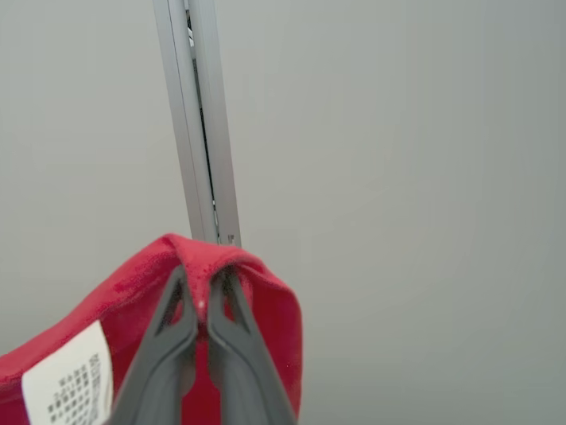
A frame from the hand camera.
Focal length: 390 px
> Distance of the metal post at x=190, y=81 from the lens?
About 51 centimetres.
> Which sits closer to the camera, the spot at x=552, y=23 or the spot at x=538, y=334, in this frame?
The spot at x=552, y=23.
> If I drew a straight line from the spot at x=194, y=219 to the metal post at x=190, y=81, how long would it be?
About 19 centimetres.
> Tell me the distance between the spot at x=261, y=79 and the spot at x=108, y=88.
About 21 centimetres.
